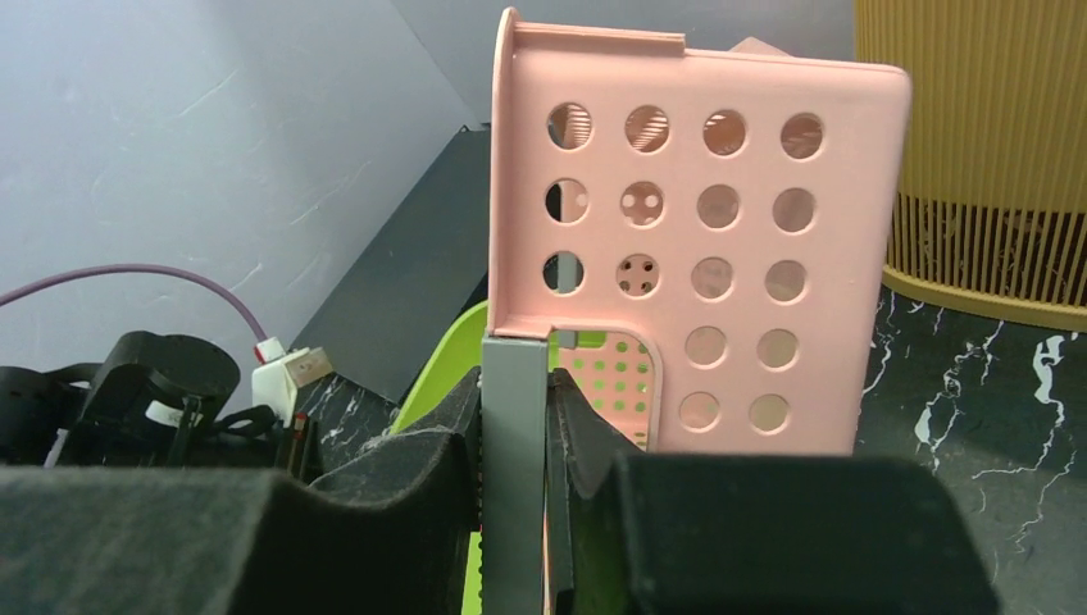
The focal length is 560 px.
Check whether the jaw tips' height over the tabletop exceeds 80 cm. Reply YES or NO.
NO.

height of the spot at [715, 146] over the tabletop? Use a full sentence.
The spot at [715, 146] is 34.2 cm above the tabletop.

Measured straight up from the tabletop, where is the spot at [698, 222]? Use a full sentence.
Relative to the tabletop, the height of the spot at [698, 222] is 33.5 cm.

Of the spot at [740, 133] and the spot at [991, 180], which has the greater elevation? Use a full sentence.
Of the spot at [740, 133] and the spot at [991, 180], the spot at [740, 133] is higher.

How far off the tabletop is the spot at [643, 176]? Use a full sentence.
Measured up from the tabletop, the spot at [643, 176] is at 34.6 cm.

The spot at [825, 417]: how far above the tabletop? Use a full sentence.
Relative to the tabletop, the height of the spot at [825, 417] is 29.2 cm.

